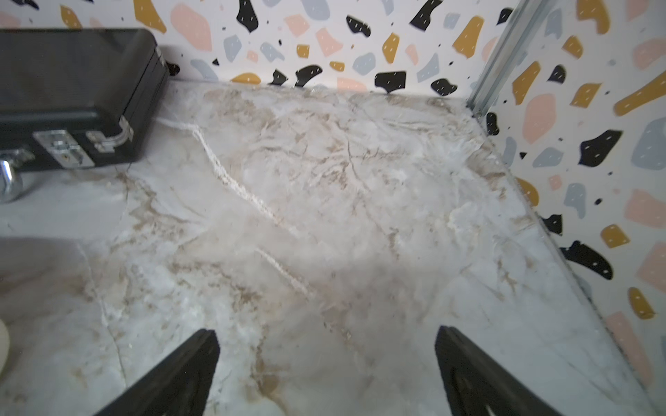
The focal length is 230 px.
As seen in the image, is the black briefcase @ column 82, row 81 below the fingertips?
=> no
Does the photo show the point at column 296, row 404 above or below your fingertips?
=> below
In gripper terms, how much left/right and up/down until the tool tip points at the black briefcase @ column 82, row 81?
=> 25.9 cm left, 8.8 cm up
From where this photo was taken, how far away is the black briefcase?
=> 24.4 cm
